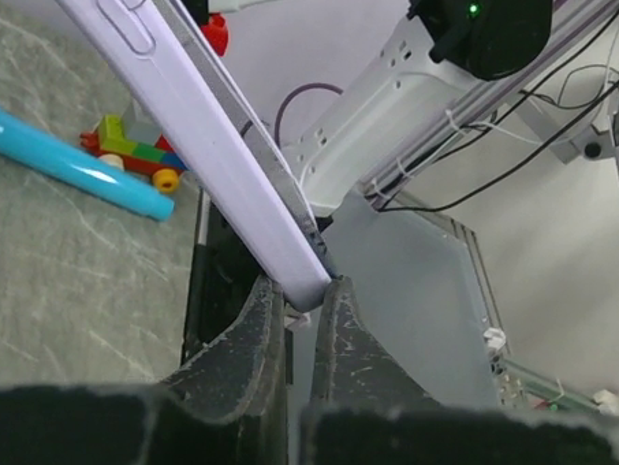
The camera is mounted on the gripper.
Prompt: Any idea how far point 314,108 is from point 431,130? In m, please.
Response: 0.171 m

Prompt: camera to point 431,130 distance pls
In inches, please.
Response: 33.0 in

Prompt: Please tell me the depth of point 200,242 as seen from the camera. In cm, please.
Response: 65.2 cm

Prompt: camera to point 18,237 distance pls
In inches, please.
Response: 20.4 in

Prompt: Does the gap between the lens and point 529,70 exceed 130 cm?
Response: nope

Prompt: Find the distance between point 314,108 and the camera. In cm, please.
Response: 85.9 cm

